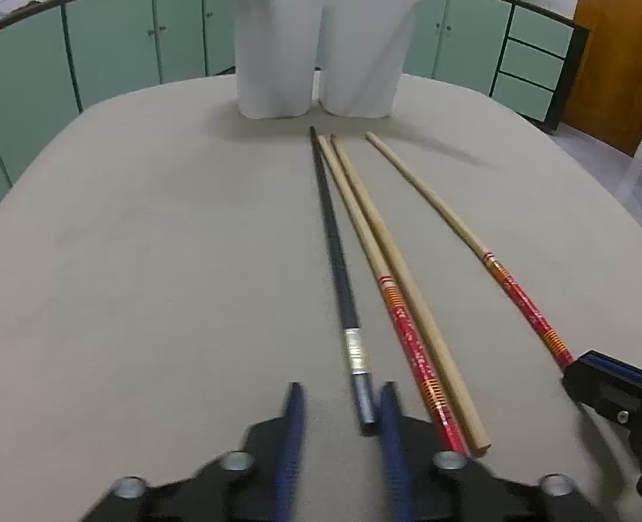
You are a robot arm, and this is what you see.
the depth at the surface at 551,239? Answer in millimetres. 199 mm
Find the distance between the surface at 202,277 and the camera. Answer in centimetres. 16 cm
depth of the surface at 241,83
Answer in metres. 0.27 m
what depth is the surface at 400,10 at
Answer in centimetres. 23 cm
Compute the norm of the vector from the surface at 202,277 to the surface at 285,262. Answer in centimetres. 4 cm
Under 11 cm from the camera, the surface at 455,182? no
